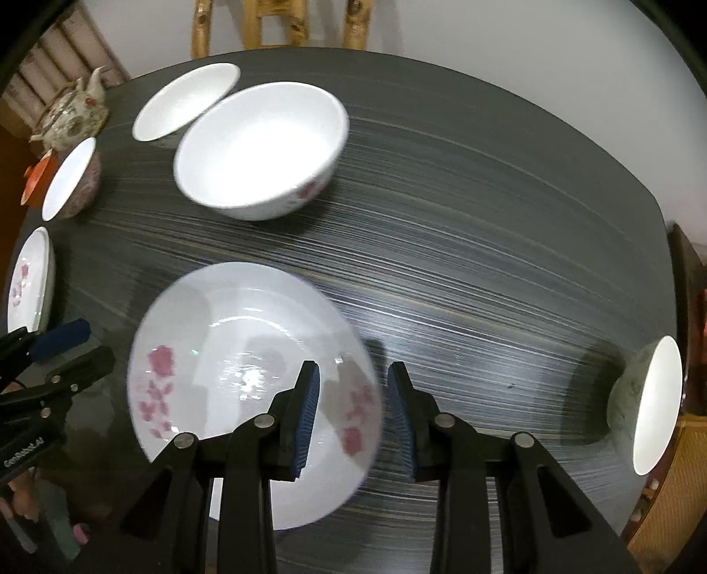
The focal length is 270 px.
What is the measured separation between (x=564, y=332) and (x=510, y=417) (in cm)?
7.1

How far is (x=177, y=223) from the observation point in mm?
169

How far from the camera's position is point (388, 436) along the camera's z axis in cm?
13.6

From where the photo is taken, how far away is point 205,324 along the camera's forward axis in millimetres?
133

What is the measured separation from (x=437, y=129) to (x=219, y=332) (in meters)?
0.216

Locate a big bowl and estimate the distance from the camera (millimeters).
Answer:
(261, 151), 163 millimeters

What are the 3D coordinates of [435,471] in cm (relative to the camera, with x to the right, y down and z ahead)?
(2.2, 4.6, 6.0)

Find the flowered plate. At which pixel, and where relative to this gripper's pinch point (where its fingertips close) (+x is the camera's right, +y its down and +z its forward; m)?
(229, 354), offset (-0.068, -0.007, 0.005)

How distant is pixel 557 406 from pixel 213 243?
26.0 cm

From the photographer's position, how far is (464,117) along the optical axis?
189 millimetres

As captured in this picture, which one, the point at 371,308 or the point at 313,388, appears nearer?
the point at 313,388

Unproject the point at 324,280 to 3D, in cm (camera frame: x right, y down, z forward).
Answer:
(-1.7, -1.1, 15.7)

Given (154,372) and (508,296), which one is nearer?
(154,372)

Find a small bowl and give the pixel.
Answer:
(653, 402)

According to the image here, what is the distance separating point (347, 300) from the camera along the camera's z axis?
6.08 inches

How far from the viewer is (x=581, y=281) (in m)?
0.155

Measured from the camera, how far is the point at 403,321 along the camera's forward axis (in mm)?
151

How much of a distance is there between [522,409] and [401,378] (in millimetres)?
104

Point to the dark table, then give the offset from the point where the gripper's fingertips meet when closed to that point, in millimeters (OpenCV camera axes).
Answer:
(487,247), offset (86, -70, 31)

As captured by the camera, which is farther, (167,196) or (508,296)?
(167,196)

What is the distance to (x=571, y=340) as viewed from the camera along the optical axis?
0.146m
